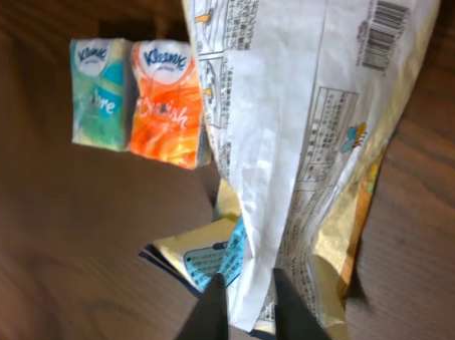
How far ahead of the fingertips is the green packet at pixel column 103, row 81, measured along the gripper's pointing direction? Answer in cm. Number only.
14.6

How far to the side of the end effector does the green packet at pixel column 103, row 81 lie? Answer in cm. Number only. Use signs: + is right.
-8.9

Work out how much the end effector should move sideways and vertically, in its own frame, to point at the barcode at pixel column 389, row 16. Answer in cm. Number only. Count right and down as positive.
[5.8, -7.7]

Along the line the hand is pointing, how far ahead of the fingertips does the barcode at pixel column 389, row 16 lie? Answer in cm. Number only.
6.9

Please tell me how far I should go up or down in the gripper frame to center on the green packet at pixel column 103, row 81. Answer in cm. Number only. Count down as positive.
-4.1

